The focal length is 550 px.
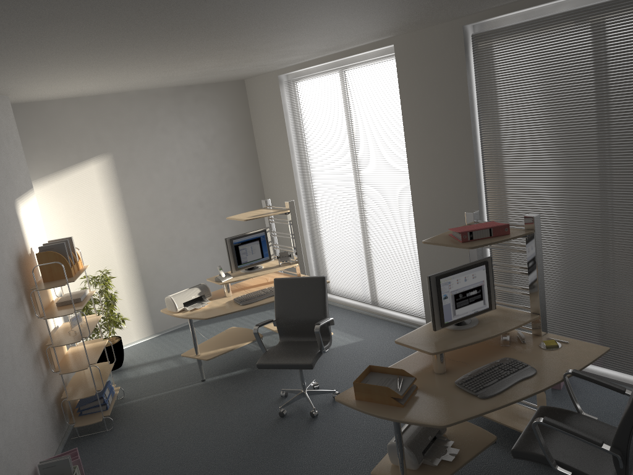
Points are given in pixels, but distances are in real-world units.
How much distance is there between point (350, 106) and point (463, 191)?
1710 millimetres

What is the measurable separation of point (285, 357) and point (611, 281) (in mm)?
2586

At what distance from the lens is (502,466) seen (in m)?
3.60

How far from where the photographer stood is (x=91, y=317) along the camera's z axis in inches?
203

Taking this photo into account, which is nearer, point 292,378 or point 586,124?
point 586,124

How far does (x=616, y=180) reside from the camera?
3.96m

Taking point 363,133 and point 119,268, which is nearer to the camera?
point 363,133

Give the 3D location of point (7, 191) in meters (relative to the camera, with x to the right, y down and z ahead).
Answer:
(-2.59, -0.39, 4.58)

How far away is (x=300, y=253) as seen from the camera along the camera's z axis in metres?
5.89

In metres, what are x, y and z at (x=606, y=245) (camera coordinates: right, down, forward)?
(2.19, 0.06, 4.14)

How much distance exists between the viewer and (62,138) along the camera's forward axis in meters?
6.09

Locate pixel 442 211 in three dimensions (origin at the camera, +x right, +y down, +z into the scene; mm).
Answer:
(1202, -251, 5237)

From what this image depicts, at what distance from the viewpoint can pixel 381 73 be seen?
5.66 m

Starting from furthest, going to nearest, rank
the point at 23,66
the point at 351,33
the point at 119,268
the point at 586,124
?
the point at 119,268 > the point at 351,33 > the point at 586,124 > the point at 23,66

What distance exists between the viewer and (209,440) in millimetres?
4422

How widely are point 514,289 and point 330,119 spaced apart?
2800 millimetres

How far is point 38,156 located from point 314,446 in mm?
4292

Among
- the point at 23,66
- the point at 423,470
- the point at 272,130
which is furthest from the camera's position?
the point at 272,130

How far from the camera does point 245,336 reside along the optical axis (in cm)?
571

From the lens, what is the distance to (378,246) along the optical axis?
6.22 m

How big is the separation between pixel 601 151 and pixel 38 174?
5.48m

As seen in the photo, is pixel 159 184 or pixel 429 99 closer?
pixel 429 99

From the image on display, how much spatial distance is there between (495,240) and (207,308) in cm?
298
